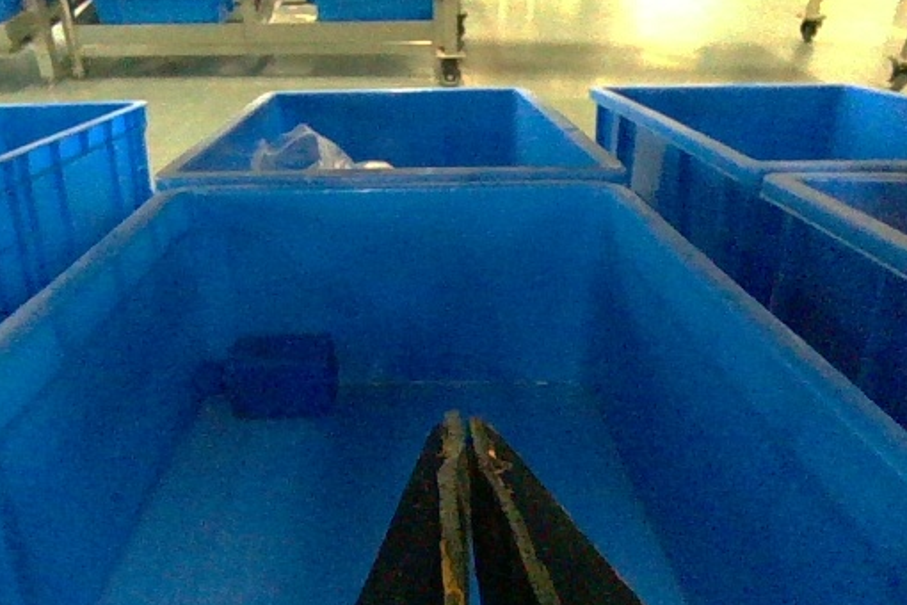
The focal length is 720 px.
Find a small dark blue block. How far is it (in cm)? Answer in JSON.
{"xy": [278, 374], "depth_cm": 49.5}
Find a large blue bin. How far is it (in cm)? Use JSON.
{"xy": [27, 383], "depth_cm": 29.2}
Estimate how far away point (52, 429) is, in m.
0.310
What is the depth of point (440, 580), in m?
0.069
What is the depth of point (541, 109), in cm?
78.4
